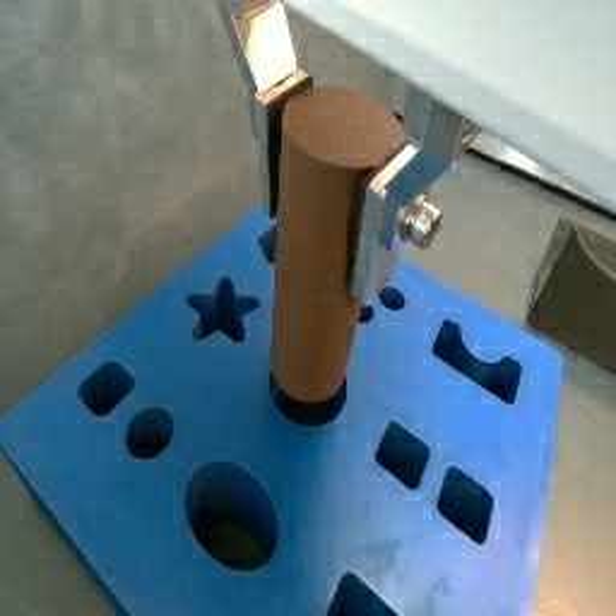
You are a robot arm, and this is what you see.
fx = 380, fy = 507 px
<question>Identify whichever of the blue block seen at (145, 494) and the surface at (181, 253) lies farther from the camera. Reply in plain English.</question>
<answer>For the blue block seen at (145, 494) versus the surface at (181, 253), the deeper object is the surface at (181, 253).</answer>
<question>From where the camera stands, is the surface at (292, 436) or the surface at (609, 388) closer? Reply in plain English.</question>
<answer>Comparing how far the surface at (292, 436) and the surface at (609, 388) are from the camera, the nearer is the surface at (292, 436).</answer>
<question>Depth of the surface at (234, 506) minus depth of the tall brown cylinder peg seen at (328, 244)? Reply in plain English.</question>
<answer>Seen from the camera, the surface at (234, 506) lies further off than the tall brown cylinder peg seen at (328, 244) by about 6.8 cm.</answer>
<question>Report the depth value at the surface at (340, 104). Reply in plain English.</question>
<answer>The surface at (340, 104) is at a depth of 13.1 cm.</answer>
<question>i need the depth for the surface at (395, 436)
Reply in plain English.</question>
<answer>The distance between the lens and the surface at (395, 436) is 20.1 cm.</answer>
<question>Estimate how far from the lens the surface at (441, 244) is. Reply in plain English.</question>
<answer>The surface at (441, 244) sits 39.3 cm from the camera.</answer>
